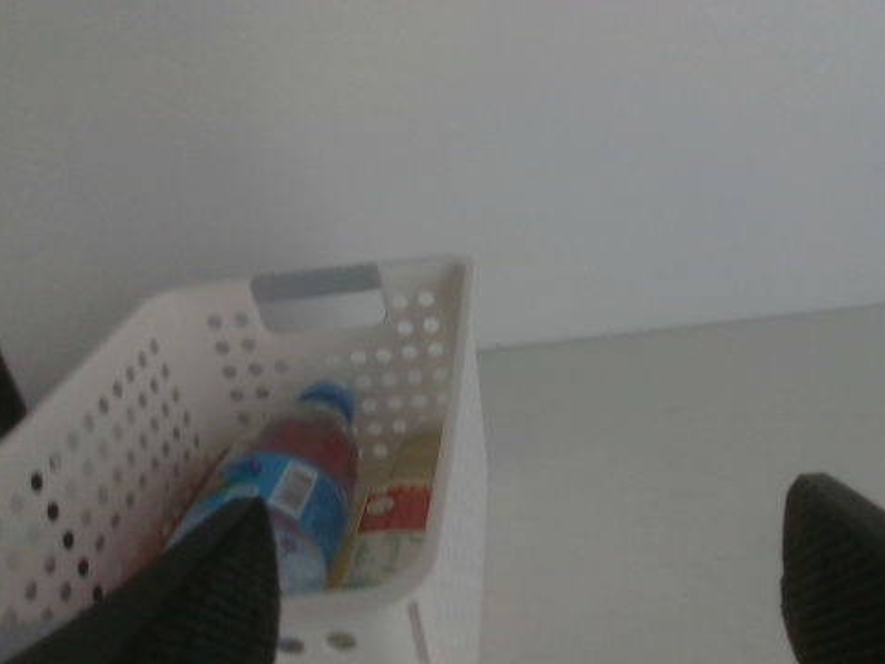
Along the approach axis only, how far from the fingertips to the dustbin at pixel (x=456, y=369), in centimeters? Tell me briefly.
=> 23.9 centimetres or so.
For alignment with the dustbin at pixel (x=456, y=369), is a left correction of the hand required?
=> Yes
